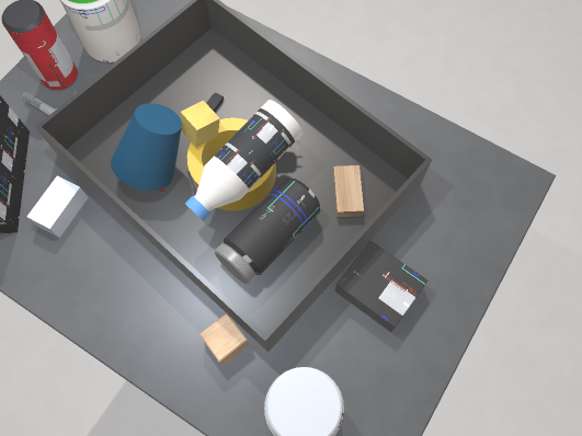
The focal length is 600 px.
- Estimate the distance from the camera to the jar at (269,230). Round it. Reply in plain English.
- Close to 71 centimetres.
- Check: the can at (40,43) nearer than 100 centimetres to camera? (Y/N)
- Y
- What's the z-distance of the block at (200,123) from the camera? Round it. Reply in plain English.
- 74 centimetres or so.
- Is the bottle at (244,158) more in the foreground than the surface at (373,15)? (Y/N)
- Y
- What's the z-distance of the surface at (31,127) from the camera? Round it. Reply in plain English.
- The depth is 84 centimetres.
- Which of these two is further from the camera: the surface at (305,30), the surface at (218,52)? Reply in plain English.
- The surface at (305,30).
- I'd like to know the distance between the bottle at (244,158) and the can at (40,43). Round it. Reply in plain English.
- Close to 32 centimetres.
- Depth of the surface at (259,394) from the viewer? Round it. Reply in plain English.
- I'd estimate 71 centimetres.
